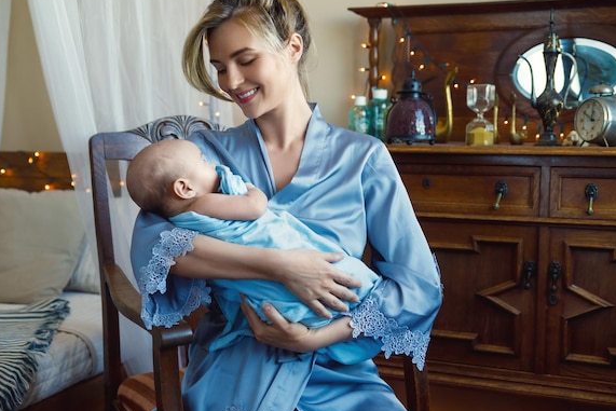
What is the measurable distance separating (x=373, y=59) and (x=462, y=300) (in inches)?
36.4

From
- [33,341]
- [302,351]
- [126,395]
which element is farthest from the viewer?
[33,341]

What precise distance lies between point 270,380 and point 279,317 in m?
0.12

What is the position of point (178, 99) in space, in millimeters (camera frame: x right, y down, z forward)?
(-434, -355, 2395)

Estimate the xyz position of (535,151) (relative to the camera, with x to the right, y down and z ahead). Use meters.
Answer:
(0.65, -0.15, 2.04)

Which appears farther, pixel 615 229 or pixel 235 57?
pixel 615 229

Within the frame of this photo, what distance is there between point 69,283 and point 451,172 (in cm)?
141

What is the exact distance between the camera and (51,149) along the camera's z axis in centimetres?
297

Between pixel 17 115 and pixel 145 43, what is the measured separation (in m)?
0.97

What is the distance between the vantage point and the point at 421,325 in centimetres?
133

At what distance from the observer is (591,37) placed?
2.36m

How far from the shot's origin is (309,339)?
4.05 feet

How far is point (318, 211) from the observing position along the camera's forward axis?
1347 millimetres

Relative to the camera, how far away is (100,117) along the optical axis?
2.26 metres

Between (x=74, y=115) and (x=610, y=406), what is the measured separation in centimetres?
183

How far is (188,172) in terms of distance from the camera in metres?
1.24

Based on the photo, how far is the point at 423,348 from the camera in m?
1.32

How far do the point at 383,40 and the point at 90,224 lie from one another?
1.23 meters

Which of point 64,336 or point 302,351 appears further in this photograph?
point 64,336

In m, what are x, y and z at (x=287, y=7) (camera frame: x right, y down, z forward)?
(-0.04, -0.39, 1.41)

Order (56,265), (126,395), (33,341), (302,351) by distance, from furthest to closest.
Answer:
(56,265)
(33,341)
(126,395)
(302,351)

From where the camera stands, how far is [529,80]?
245cm
